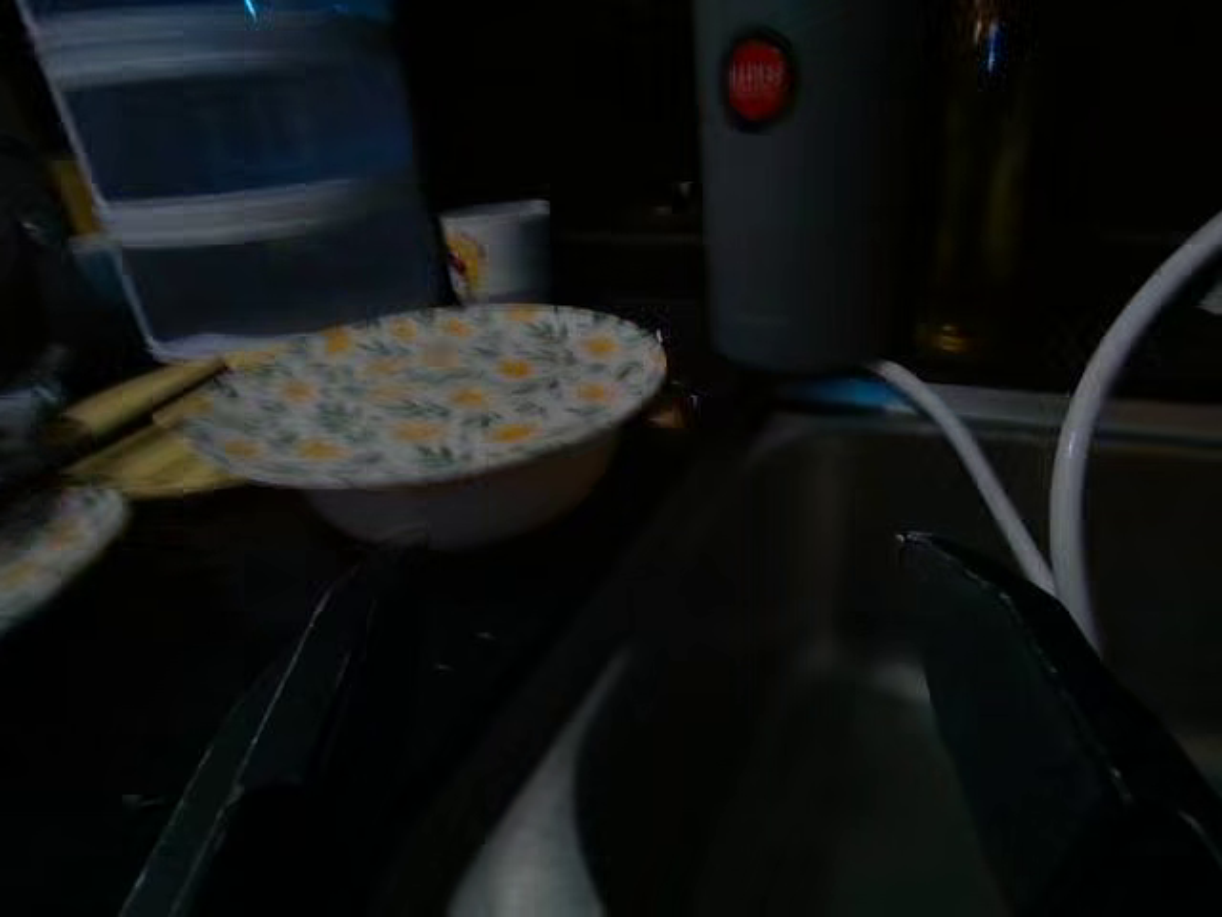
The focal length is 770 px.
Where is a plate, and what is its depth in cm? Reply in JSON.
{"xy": [426, 396], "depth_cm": 35.9}
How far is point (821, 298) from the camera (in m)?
0.407
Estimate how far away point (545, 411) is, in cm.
34.7
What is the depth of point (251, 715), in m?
0.073
